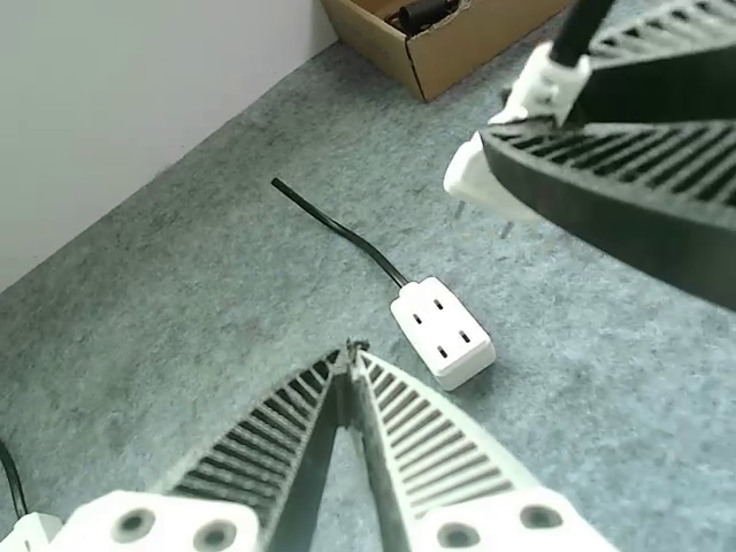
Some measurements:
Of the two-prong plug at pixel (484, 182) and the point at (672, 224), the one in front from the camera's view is the point at (672, 224).
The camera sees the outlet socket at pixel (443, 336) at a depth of 9.2 inches.
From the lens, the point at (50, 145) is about 15.3 inches away.
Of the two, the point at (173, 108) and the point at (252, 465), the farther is the point at (173, 108).
